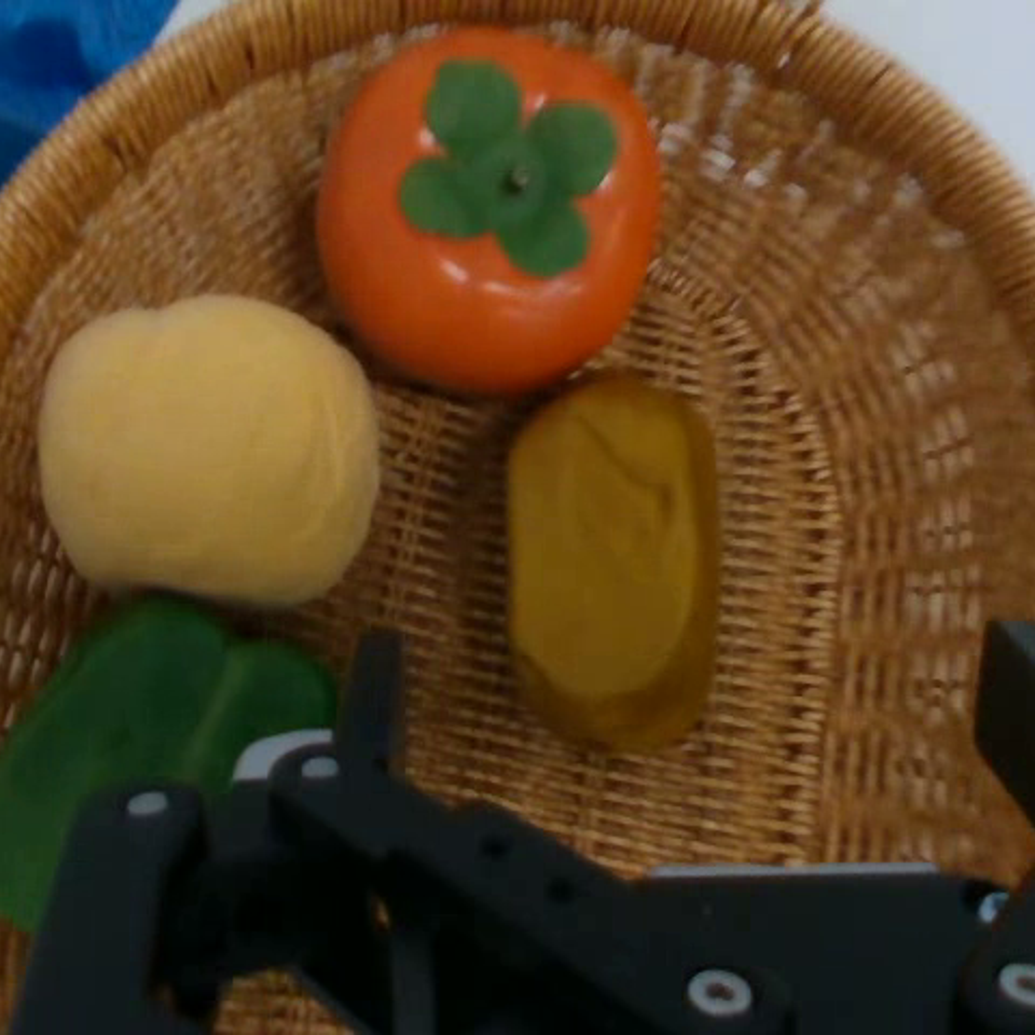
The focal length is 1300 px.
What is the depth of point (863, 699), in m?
0.33
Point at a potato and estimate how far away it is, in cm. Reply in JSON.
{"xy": [611, 468], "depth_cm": 29.5}
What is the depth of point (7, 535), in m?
0.32
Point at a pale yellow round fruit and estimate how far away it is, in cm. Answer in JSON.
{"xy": [208, 425], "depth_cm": 28.4}
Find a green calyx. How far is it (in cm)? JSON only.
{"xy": [509, 177], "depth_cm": 30.6}
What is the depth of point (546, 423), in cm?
30.4
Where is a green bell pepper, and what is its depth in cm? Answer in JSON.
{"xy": [156, 699], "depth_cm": 28.0}
